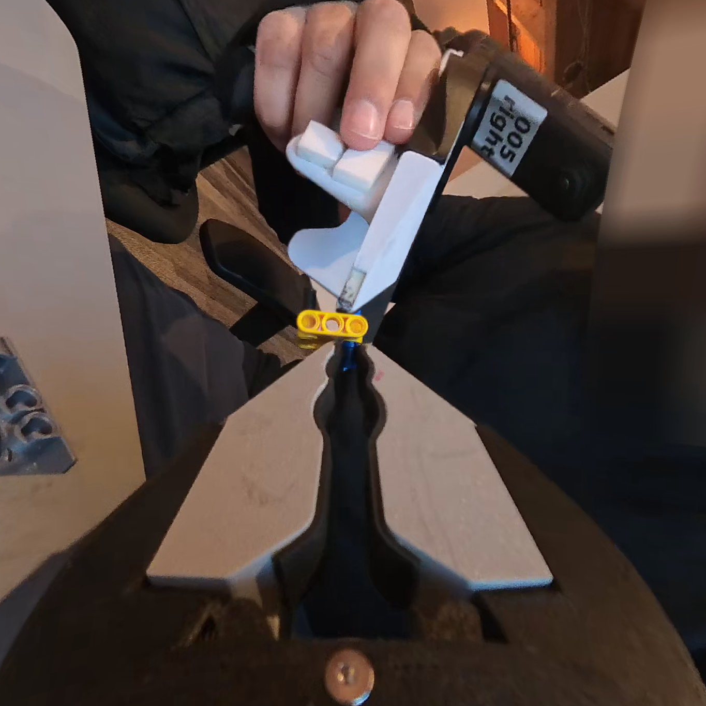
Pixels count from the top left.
What depth would a depth sensor at the camera report for pixel x=100, y=11 (meters)? Tell me briefly. 0.57 m.
In this picture, how far from the camera is pixel x=443, y=376 (meters)? Tell me briefly. 0.34 m or so.
Say the depth of pixel x=270, y=530. (Unit: meters) Tell me briefly. Depth: 0.07 m.
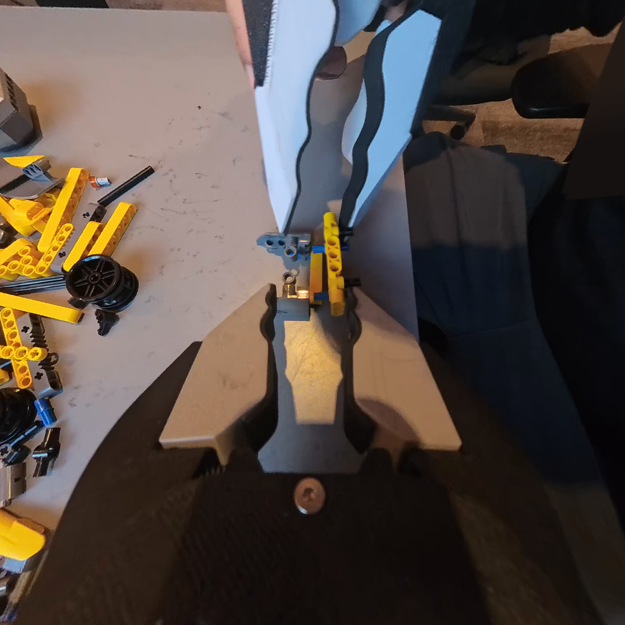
What depth would a depth sensor at the camera report for pixel x=34, y=109 (meters)? Tell me briefly. 0.22 m.
In this picture, how far from the camera is pixel x=36, y=417 (meters)? Tell me briefly. 0.15 m or so.
Say the depth of pixel x=378, y=56. (Unit: meters) Tell me briefly. Depth: 0.12 m.
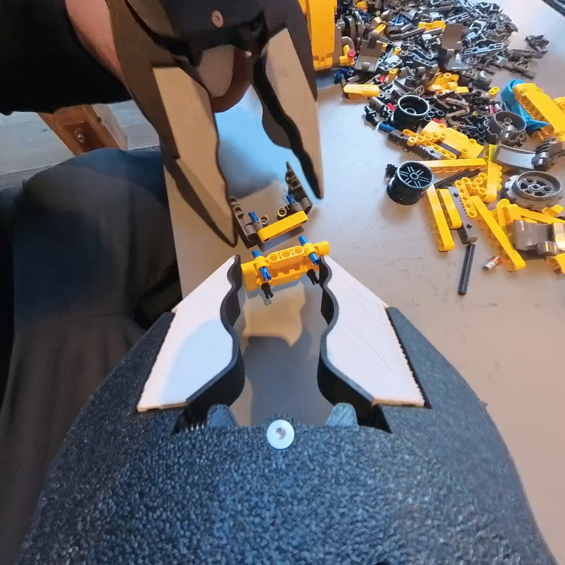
What depth would a depth sensor at the camera report for pixel x=353, y=281 (meters)? Tell me briefly. 0.11 m.
In this picture, how far from the camera is pixel x=375, y=358 (meters)? Tell me briefly. 0.07 m or so.
Say the depth of pixel x=532, y=414. (Unit: meters) Tell me briefly. Depth: 0.15 m.
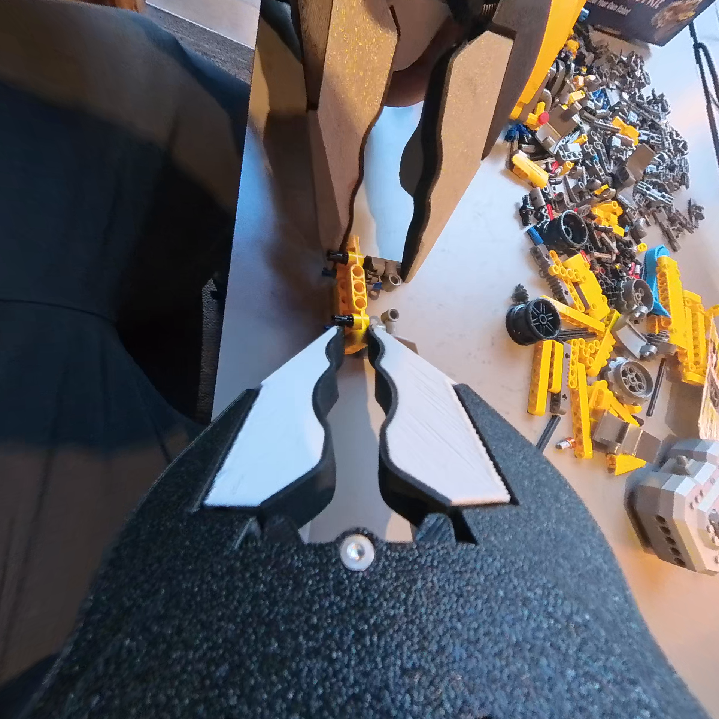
What depth would a depth sensor at the camera report for pixel x=315, y=473 (meters)? Tell me briefly. 0.07 m.
In this picture, how far from the camera is pixel x=449, y=169 (meters)? Tell me briefly. 0.14 m or so.
Say the depth of pixel x=23, y=193. (Unit: meters) Tell me briefly. Depth: 0.19 m.
